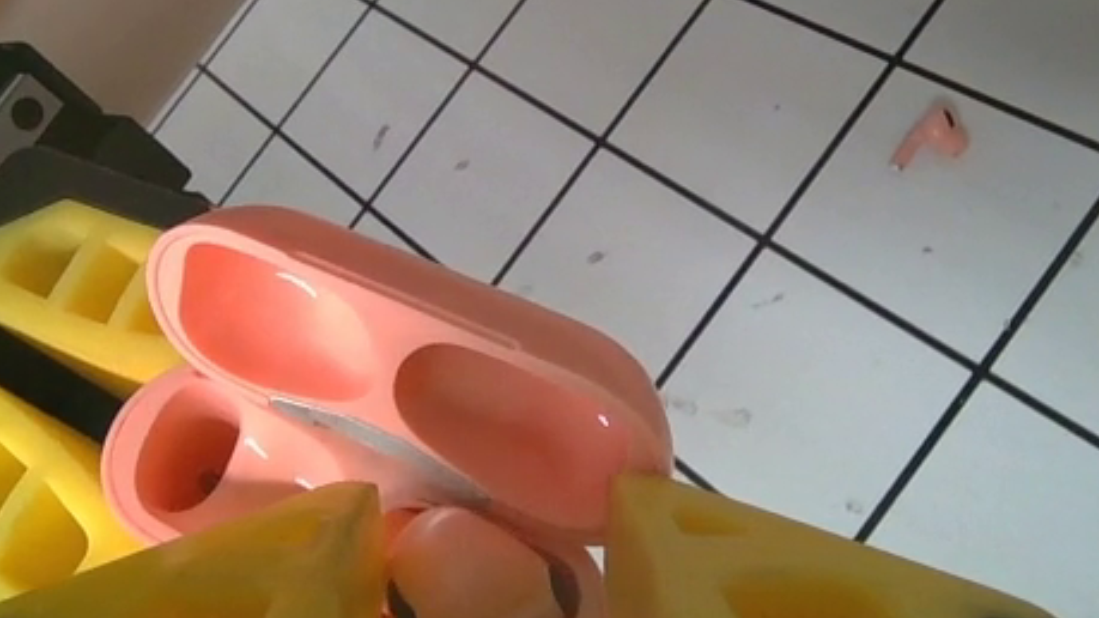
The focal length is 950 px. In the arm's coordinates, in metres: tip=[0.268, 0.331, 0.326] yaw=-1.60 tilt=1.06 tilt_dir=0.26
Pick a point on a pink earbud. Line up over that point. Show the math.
Pink earbud: at (463, 580)
Going straight down, the gripper lands at: (502, 529)
Gap right in the image ≈ -0.004 m
Gap up in the image ≈ -0.004 m
Image right, in the arm's axes = (cos(yaw), sin(yaw)) = (cos(-1.60), sin(-1.60)) = (-0.029, -1.000)
Image up, in the arm's axes = (-sin(yaw), cos(yaw)) = (1.000, -0.029)
Move = gap right * image right + gap up * image up = -0.004 * (-0.029, -1.000) + (-0.004) * (1.000, -0.029) = (-0.004, 0.004) m
Target = tip + move = (0.268, 0.331) + (-0.004, 0.004) = (0.264, 0.335) m
Distance to move = sqrt((-0.004)^2 + 0.004^2) = 0.006 m
Lined up to begin with (within 0.02 m)? 0.006 < 0.02, so yes
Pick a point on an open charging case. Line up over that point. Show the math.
Open charging case: at (403, 396)
Going straight down, the gripper lands at: (502, 529)
Gap right in the image ≈ -0.006 m
Gap up in the image ≈ 0.013 m
Image right, in the arm's axes = (cos(yaw), sin(yaw)) = (cos(-1.60), sin(-1.60)) = (-0.029, -1.000)
Image up, in the arm's axes = (-sin(yaw), cos(yaw)) = (1.000, -0.029)
Move = gap right * image right + gap up * image up = -0.006 * (-0.029, -1.000) + 0.013 * (1.000, -0.029) = (0.013, 0.006) m
Target = tip + move = (0.268, 0.331) + (0.013, 0.006) = (0.281, 0.337) m
Distance to move = sqrt(0.013^2 + 0.006^2) = 0.014 m
Lined up to begin with (within 0.02 m)? 0.014 < 0.02, so yes
